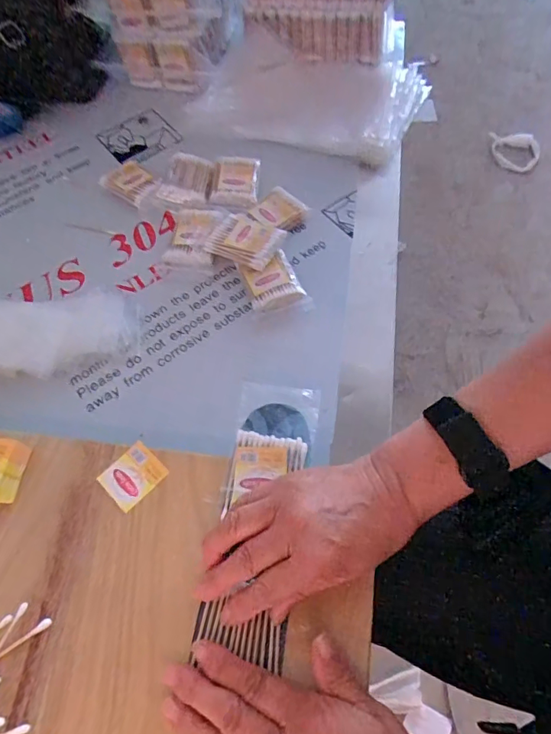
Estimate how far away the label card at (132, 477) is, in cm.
36.2
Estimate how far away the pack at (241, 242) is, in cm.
51.7
